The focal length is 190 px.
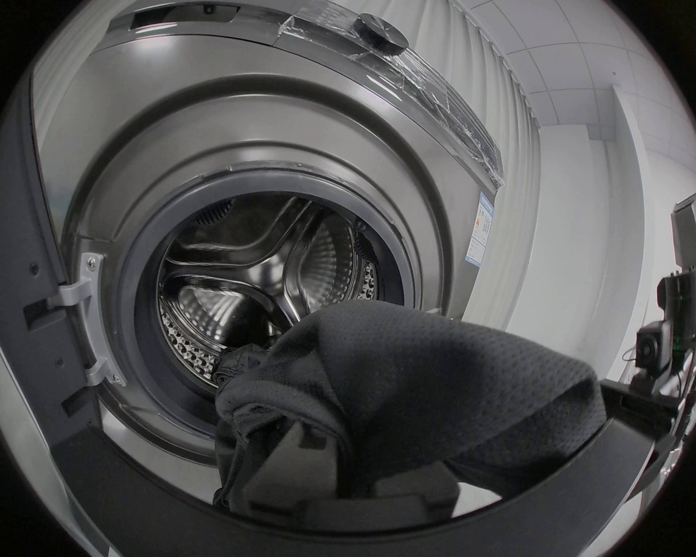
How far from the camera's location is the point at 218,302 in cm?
38.9

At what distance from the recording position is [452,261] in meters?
0.242

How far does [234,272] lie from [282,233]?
0.141 metres

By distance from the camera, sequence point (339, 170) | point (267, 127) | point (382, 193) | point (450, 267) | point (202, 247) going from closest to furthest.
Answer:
point (267, 127), point (339, 170), point (382, 193), point (450, 267), point (202, 247)

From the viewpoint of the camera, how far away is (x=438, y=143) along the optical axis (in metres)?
0.174

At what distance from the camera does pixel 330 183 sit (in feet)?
0.473

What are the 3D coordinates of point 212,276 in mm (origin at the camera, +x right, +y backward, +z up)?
(-303, -366, 2)

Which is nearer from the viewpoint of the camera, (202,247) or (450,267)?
(450,267)

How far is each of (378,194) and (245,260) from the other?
1.096 feet

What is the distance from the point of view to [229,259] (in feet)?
1.212

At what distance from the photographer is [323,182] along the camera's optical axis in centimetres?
14.1

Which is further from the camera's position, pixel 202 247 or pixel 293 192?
pixel 202 247

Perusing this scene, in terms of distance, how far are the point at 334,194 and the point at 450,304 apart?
0.239m

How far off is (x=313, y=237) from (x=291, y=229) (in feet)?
0.186

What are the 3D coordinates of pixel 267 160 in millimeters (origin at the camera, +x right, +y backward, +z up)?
(-60, -121, 89)

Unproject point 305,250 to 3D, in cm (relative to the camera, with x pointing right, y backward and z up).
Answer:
(-10.3, -44.2, 6.6)

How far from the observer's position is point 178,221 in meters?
0.101

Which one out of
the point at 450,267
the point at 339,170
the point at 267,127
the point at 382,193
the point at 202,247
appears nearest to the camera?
the point at 267,127

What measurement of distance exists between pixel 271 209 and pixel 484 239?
0.427 meters

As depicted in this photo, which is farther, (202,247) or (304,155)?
(202,247)

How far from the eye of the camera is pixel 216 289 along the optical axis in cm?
38.0

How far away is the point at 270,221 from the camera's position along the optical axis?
39.1 cm

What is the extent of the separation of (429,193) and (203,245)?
1.410ft
